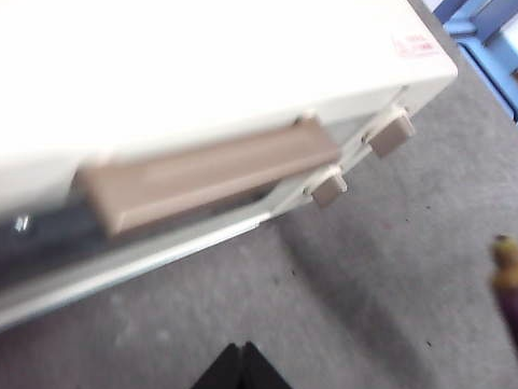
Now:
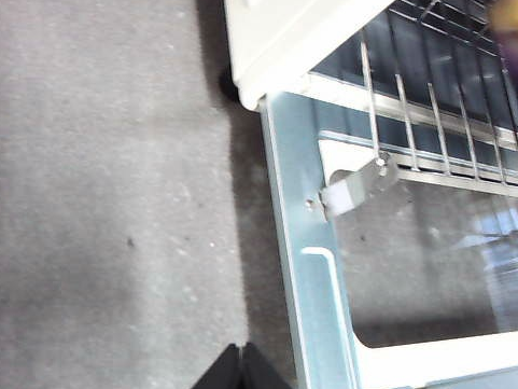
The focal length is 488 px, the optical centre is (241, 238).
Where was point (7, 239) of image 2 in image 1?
out of view
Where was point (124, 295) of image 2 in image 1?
out of view
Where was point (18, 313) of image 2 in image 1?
out of view
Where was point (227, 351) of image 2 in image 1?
on the gripper
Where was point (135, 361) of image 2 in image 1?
out of view
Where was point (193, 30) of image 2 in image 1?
out of view
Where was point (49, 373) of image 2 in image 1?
out of view
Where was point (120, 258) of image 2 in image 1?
out of view
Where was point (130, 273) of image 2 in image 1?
out of view
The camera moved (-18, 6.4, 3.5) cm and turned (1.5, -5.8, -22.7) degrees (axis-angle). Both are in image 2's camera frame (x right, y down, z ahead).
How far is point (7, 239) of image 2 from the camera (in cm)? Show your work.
In image 1: out of view, so can't triangulate
Estimated depth ≈ 19.1 cm
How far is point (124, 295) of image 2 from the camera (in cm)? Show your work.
In image 1: out of view, so can't triangulate
Estimated depth ≈ 20.9 cm
